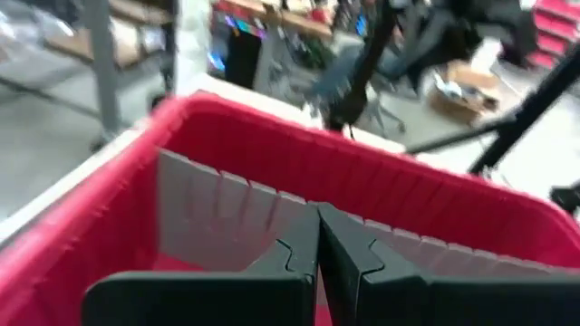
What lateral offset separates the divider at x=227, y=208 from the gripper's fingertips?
8.5 cm left
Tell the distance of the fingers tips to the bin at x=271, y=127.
28.8 cm
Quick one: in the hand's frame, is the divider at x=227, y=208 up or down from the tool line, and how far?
10.7 cm down
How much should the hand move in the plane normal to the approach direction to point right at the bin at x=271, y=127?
3.8 cm left and 2.9 cm down
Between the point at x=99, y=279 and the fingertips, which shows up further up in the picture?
the fingertips
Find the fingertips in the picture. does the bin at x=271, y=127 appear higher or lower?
higher
